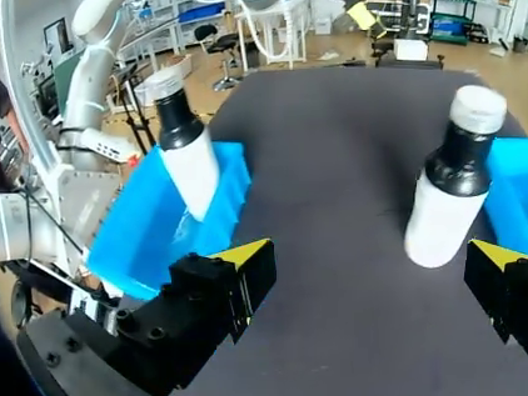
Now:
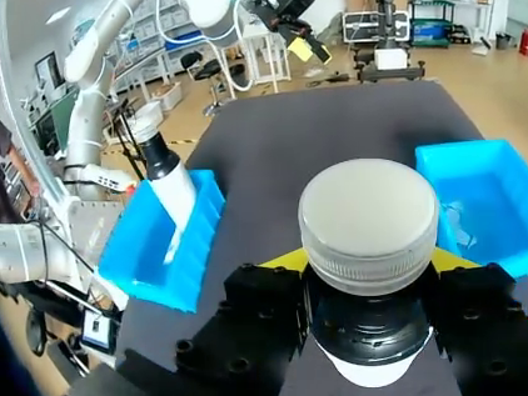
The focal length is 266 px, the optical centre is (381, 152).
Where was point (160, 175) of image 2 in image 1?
[178, 144]
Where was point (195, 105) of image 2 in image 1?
[205, 79]
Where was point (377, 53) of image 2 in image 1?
[397, 42]
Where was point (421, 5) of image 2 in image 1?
[442, 0]
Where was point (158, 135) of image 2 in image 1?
[181, 91]
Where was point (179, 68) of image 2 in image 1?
[191, 40]
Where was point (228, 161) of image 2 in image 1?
[254, 136]
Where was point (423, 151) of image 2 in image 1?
hidden
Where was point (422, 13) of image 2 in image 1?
[443, 7]
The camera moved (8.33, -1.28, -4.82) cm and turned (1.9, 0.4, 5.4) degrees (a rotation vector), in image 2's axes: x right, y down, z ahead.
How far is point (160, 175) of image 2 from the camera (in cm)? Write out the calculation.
Match in image 1: (178, 144)
Lens distortion: too large to triangulate
Depth ≈ 26.1 cm
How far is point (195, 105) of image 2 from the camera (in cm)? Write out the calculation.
Match in image 1: (205, 79)
Lens distortion: too large to triangulate
Depth ≈ 245.8 cm
